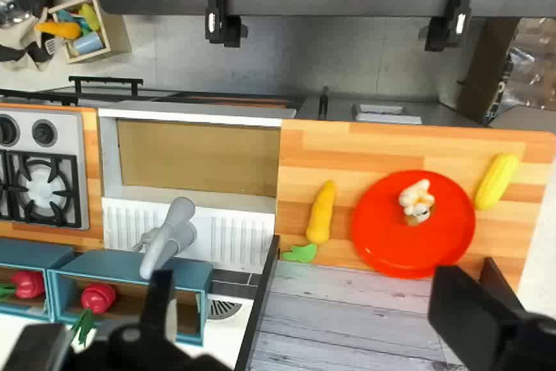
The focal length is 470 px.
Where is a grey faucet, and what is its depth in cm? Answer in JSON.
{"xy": [169, 235], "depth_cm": 72.8}
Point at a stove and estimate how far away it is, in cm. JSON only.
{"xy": [12, 174], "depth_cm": 93.5}
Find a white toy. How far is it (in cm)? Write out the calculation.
Position in the image: (417, 200)
Edge pixels: (411, 185), (424, 220)
Apparent size = sqrt((424 - 411)^2 + (220 - 185)^2) = 37 px
True size: about 5.8 cm
Distance = focal length * true size / apparent size = 470 * 5.8 / 37 = 73.7 cm
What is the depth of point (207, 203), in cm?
90.9
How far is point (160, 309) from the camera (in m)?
0.128
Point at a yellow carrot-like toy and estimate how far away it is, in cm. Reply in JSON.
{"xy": [322, 212], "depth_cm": 78.2}
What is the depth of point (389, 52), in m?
1.175
